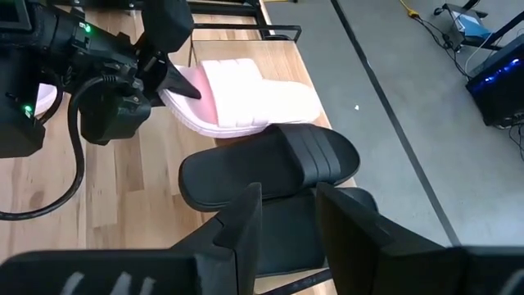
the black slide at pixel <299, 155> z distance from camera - 35.9 centimetres
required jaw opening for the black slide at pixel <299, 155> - 9.0 centimetres
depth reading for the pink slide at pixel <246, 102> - 34.5 centimetres
